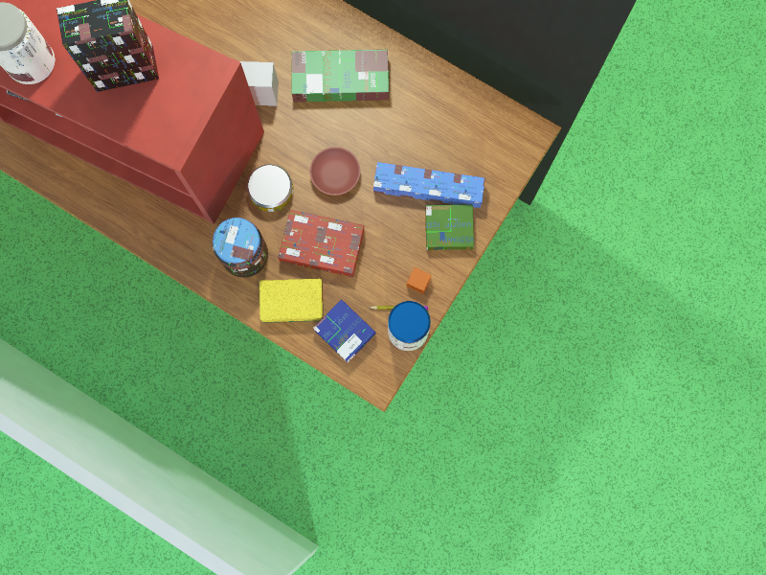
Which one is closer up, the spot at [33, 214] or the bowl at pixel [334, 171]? The bowl at pixel [334, 171].
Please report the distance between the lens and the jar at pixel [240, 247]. 1.75 m.
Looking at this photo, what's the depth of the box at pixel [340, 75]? 1.89 m.
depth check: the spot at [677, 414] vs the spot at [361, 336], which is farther The spot at [677, 414].
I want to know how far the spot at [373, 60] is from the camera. 1.89 m.
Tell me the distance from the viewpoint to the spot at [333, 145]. 1.90 m.
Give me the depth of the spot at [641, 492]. 2.47 m.
